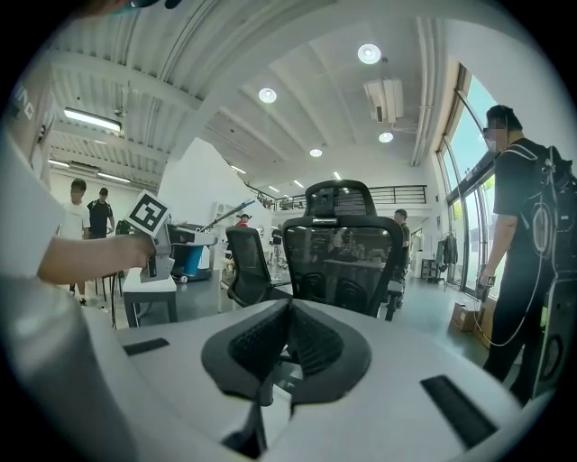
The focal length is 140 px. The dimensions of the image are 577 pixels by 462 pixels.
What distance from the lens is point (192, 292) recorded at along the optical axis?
5.745 ft

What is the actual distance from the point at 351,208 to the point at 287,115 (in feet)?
20.133

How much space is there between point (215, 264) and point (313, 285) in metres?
3.704

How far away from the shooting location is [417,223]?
13.491ft

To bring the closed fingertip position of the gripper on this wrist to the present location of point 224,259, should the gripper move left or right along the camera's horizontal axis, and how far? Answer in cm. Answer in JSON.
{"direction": "left", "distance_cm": 66.8}

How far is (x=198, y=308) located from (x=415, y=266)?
6.338 meters

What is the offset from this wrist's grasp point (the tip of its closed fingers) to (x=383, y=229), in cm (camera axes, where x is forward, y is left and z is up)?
(29.7, -31.2, 6.1)

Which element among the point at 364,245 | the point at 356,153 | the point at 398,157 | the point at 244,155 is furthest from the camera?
the point at 244,155

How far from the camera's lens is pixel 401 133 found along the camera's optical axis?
3.537 meters

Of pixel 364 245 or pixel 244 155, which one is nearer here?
pixel 364 245

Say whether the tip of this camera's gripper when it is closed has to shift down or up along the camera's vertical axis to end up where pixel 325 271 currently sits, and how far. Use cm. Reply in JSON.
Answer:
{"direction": "down", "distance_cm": 11.5}

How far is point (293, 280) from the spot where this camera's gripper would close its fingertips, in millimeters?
604

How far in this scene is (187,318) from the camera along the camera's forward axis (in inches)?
43.60

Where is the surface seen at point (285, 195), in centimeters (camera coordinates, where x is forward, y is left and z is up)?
(748.8, 35.2, 205.9)

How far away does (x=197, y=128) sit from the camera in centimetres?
141.3

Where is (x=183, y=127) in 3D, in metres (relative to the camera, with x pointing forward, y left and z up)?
(1.451, 1.656, 1.600)

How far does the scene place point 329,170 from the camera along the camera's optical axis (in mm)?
6005

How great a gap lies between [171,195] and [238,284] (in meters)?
2.969

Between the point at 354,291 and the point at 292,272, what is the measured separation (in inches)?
12.23

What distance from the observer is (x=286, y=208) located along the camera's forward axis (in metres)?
7.171

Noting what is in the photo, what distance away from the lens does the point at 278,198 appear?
7.378 meters

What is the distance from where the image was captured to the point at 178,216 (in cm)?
268.6

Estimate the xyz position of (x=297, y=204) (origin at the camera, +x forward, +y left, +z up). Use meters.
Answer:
(6.930, -0.326, 1.427)

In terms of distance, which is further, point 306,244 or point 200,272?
point 200,272

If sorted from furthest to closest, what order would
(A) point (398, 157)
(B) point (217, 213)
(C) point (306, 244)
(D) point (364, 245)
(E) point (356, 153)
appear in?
(E) point (356, 153), (A) point (398, 157), (B) point (217, 213), (C) point (306, 244), (D) point (364, 245)

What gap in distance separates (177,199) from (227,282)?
2762 millimetres
